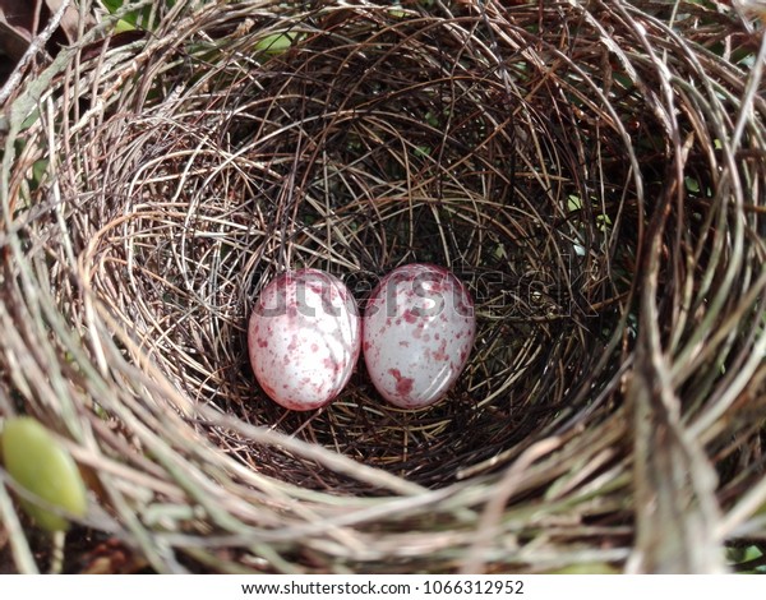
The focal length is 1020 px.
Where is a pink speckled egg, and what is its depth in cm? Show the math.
Pixel: (418, 335)
Endpoints: (404, 407), (429, 264)
Apparent size = sqrt((429 - 404)**2 + (407 - 264)**2) = 145 px
True size ~ 2.0 cm
Distance from the camera = focal length * true size / apparent size = 1020 * 2.0 / 145 = 14.1 cm
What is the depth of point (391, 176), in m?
0.156
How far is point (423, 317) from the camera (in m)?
0.139
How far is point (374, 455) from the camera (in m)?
0.145
